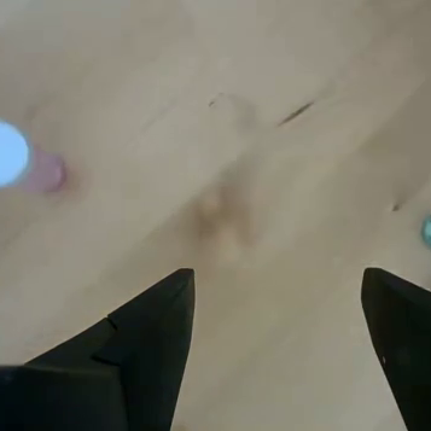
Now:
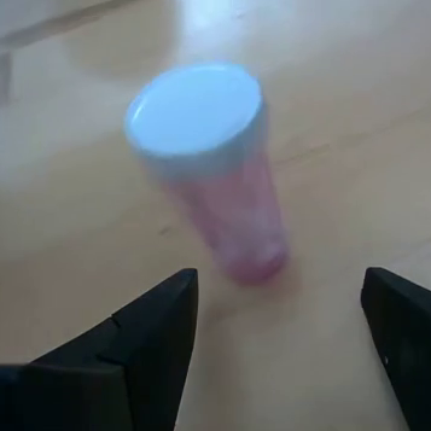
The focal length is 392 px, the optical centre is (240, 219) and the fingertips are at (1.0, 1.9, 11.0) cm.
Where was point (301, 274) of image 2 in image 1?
[83, 183]
